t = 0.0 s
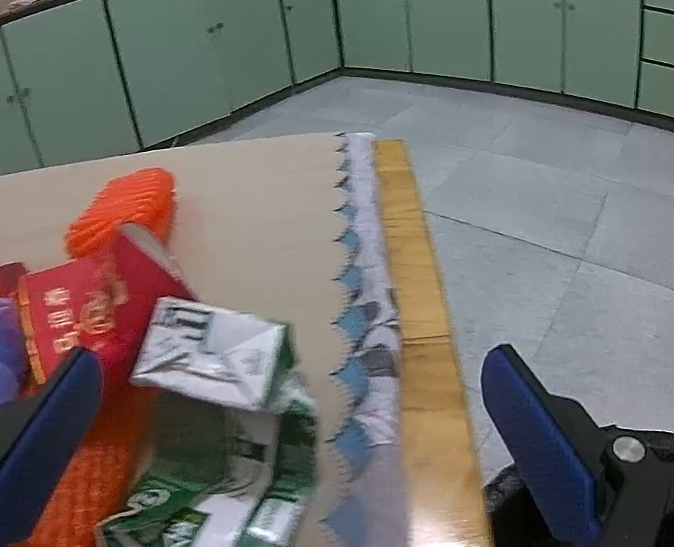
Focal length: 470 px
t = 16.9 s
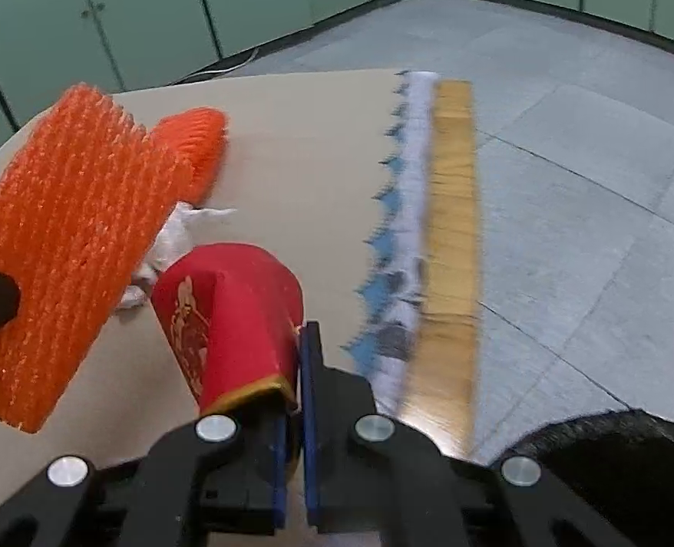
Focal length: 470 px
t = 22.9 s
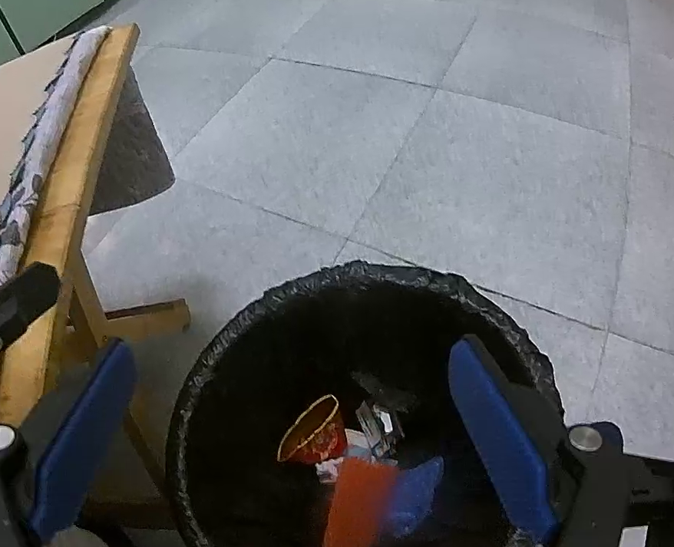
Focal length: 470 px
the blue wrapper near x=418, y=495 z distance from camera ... 52 centimeters
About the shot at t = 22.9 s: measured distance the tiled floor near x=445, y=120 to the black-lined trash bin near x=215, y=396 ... 81 centimeters
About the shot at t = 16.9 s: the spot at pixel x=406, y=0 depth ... 219 centimeters
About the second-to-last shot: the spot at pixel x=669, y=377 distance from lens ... 66 centimeters
